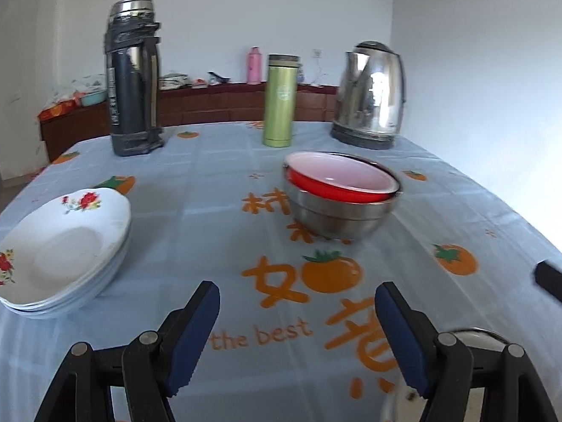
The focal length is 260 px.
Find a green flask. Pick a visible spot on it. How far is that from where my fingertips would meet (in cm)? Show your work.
Where the fingertips would meet: pixel (295, 284), depth: about 13.1 cm
Green flask: pixel (279, 101), depth: about 46.0 cm
Ahead = object depth - fingertip depth = 46.0 - 13.1 = 32.9 cm
Right of the fingertips: about -3.0 cm
Down from the fingertips: about -25.0 cm
Distance = sqrt(ahead^2 + right^2 + down^2) = sqrt(32.9^2 + (-3.0)^2 + (-25.0)^2) = 41.4 cm
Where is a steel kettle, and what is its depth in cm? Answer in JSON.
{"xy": [369, 95], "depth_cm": 51.6}
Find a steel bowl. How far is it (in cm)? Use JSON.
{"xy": [335, 216], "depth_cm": 22.6}
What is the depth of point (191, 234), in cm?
25.9
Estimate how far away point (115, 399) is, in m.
0.11
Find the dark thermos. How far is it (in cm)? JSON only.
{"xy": [134, 80], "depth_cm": 37.5}
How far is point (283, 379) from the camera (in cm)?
14.2
